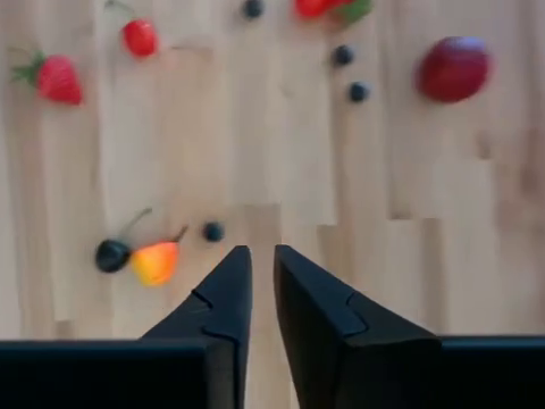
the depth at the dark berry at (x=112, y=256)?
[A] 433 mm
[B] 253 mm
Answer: B
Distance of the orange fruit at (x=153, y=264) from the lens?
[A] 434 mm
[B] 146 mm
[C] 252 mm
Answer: C
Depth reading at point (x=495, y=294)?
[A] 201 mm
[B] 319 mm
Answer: B
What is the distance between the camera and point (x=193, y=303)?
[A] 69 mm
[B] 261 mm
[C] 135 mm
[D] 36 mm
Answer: A
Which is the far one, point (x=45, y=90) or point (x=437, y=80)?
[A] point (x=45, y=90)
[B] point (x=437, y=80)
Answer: B
